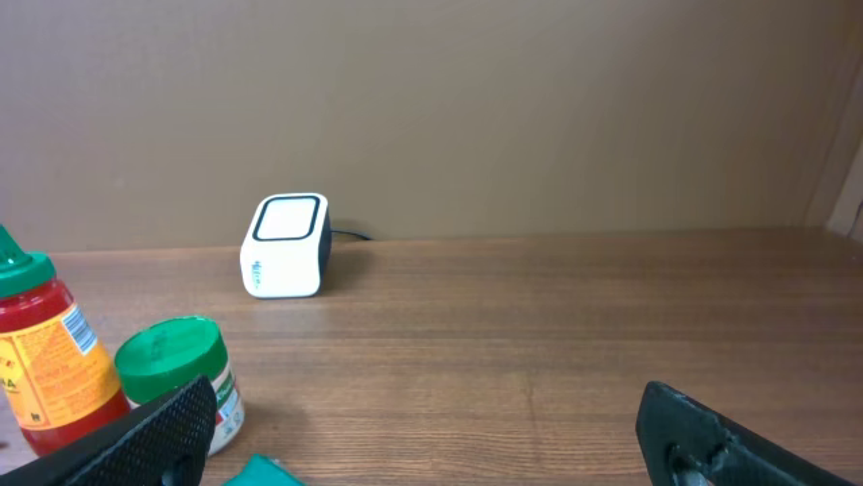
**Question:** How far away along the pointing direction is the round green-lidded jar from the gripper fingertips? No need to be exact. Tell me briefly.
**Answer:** Something like 159 millimetres.

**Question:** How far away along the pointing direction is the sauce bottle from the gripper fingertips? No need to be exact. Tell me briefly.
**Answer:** Something like 139 millimetres.

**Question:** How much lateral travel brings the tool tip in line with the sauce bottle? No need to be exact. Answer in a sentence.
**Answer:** My estimate is 232 millimetres to the left.

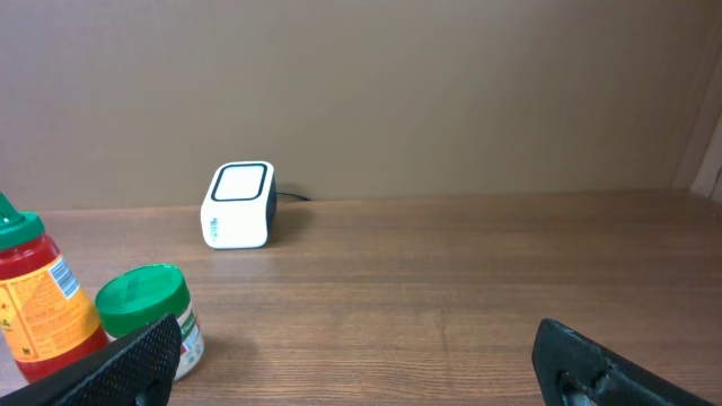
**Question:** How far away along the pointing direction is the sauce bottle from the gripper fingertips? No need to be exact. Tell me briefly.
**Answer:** Something like 137 millimetres.

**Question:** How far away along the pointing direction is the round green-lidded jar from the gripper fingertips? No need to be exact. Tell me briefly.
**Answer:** Something like 159 millimetres.

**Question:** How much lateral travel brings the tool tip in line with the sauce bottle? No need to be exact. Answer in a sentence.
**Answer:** My estimate is 233 millimetres to the left.

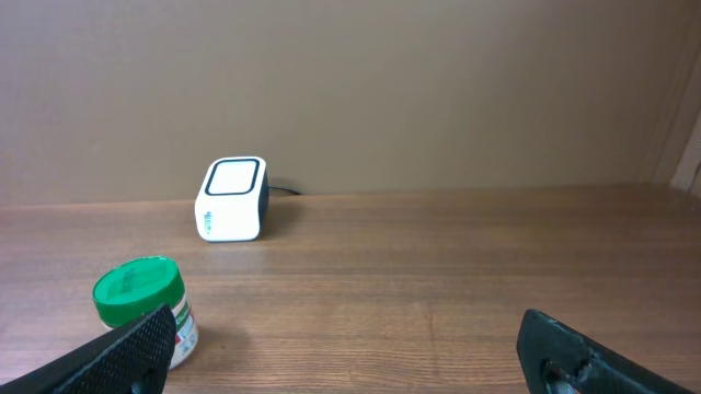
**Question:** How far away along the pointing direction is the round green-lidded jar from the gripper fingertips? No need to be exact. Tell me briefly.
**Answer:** Something like 159 millimetres.

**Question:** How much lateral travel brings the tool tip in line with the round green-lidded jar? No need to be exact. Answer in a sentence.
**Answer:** My estimate is 168 millimetres to the left.

